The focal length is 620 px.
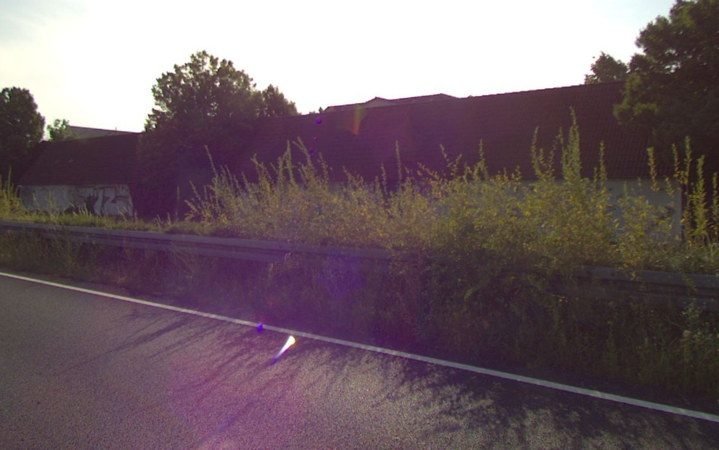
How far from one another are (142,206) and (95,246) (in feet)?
108

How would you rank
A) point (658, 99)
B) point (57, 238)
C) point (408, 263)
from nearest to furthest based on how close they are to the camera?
point (408, 263), point (57, 238), point (658, 99)

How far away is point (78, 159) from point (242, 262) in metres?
48.2

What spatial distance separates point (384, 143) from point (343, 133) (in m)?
3.39

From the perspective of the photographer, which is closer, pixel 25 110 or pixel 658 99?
pixel 658 99

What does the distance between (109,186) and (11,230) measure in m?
34.6

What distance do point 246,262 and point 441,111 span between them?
24.0 meters

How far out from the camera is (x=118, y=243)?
10.7m

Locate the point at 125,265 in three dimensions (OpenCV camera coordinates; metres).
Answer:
(-4.19, 0.71, 10.73)

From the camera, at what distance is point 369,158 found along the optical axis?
31.8m

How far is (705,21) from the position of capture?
66.0 feet

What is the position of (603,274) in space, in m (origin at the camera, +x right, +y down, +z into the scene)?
(2.26, 0.44, 6.10)

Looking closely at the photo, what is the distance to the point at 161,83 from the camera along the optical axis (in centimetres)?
3803

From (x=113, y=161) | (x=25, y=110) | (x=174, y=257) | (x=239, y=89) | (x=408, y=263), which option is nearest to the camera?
(x=408, y=263)

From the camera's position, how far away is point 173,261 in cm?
992

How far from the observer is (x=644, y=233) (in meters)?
6.12

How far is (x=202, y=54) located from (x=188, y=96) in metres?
3.34

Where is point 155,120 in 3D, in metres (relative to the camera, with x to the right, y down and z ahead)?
(-12.29, -6.08, 35.80)

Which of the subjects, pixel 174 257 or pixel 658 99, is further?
pixel 658 99

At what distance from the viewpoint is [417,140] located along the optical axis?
30966 mm

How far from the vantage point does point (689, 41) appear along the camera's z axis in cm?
2023

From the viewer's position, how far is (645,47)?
23.2 m

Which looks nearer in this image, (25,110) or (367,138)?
(367,138)
